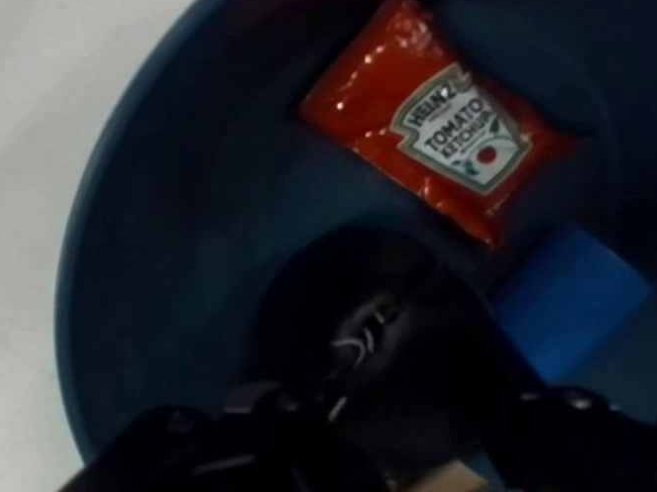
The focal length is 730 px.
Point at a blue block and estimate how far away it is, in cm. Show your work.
Pixel: (565, 301)
Edges: (524, 262), (605, 338)
Size in the image = sqrt((605 - 524)^2 + (338 - 262)^2) = 111 px
Physical size: about 2.9 cm
Depth = focal length * physical size / size in the image = 730 * 2.9 / 111 = 19.1 cm
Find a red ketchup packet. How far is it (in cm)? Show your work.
Pixel: (426, 128)
Edges: (393, 181), (470, 73)
Size in the image = sqrt((470 - 393)^2 + (181 - 73)^2) = 133 px
Physical size: about 3.1 cm
Depth = focal length * physical size / size in the image = 730 * 3.1 / 133 = 17.0 cm
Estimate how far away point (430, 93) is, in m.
0.171
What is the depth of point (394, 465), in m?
0.173
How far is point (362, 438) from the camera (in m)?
0.166
